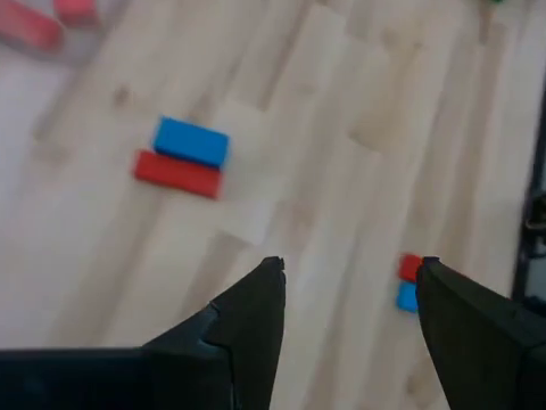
Prompt: Would the red block near 172,172 be in the half of this photo touching the neighbouring image if the neighbour went on the right?
Response: no

Prompt: From the wrist camera's view, on which side of the gripper, left or right, could another object sit without sharing the blue block near 190,142's side?
Response: right

Prompt: From the camera's perspective, should a hand pushing the red block near 172,172 sideways away from the gripper start on its right or left side?
Response: right

Prompt: For someone facing the lens head-on, which arm, right or left, would have to reach across their body to touch the red bar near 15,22?
Response: left

Prompt: If the camera pans right, will the blue block near 190,142 drift toward the middle of the frame?
Response: no

Prompt: To make more packing room between the gripper and the red bar, which direction should the red bar be pushed, as seen from the camera, right or left?
Response: left

